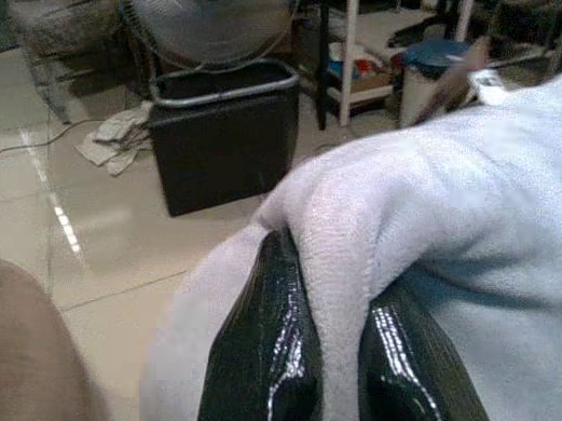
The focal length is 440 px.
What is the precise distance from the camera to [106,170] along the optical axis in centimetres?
139.8

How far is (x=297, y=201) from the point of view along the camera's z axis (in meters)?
0.09

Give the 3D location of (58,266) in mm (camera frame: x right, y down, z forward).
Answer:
(-551, 138, 1092)

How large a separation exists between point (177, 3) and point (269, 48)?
0.24m

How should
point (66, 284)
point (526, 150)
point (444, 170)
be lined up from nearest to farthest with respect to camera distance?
point (444, 170)
point (526, 150)
point (66, 284)

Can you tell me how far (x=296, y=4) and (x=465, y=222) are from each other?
3.656 ft

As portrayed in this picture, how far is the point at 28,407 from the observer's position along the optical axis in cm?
49.9

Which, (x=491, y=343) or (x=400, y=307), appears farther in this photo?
(x=491, y=343)

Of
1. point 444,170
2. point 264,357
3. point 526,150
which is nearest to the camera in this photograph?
point 264,357

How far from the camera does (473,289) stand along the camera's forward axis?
97mm

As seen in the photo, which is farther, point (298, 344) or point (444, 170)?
point (444, 170)

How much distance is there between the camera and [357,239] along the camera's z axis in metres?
0.07

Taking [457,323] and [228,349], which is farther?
[457,323]

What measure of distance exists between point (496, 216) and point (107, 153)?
1.49 metres

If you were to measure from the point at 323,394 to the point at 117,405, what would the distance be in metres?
0.90

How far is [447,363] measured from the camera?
0.07m

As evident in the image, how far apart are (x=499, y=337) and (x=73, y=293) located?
1.08m

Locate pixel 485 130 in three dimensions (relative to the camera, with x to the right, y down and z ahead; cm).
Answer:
(6.6, -2.6, 14.1)

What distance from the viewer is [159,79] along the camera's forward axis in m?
1.18

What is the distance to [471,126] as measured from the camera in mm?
142

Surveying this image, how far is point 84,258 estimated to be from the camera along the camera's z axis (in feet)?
3.64

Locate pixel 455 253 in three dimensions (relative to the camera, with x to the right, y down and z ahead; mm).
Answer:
(34, 8, 86)

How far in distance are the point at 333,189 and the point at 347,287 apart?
1.8 cm
